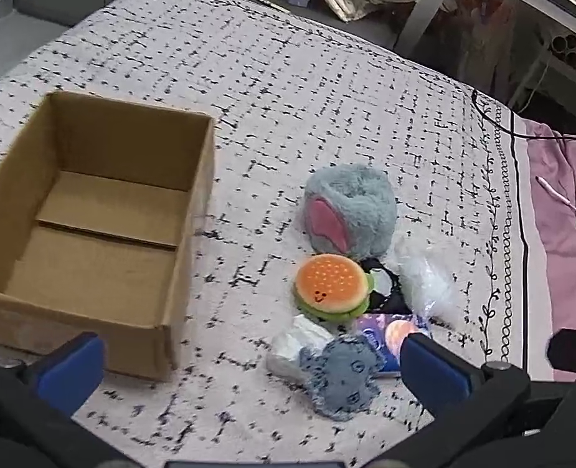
<question>How far into the scene is the cardboard box at (84, 221), counting from the camera, in centimetres? Leave out the unit.</question>
<answer>39.0</answer>
<question>Estimate the distance from the camera to the spot at pixel (398, 73). Answer in centimetres. Leave out the unit.</question>
<answer>70.4</answer>
<question>What distance is there between the cardboard box at (84, 221) and the spot at pixel (398, 73), in centimetres? Leave out the unit.</question>
<answer>53.9</answer>
